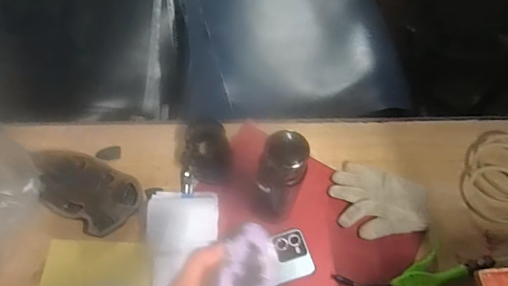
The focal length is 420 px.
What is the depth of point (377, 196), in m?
0.750
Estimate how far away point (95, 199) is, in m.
0.731
